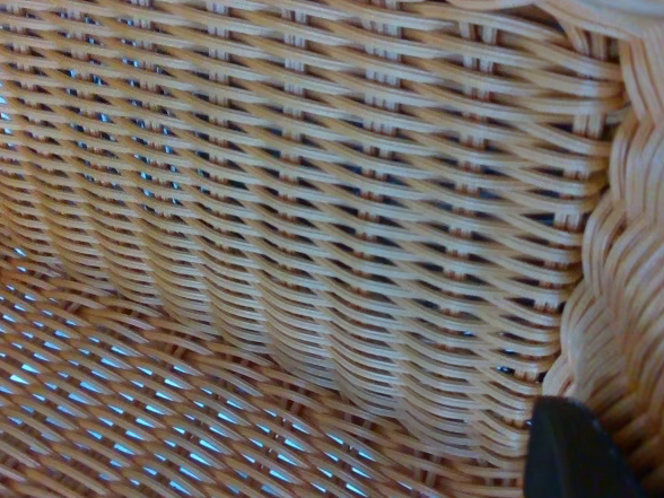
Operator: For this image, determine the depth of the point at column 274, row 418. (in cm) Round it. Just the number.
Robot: 26
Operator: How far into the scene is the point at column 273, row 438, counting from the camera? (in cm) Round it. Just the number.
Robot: 26
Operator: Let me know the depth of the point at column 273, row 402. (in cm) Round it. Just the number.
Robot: 27
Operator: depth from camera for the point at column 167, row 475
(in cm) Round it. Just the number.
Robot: 25
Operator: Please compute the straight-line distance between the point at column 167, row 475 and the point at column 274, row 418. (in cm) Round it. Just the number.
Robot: 4
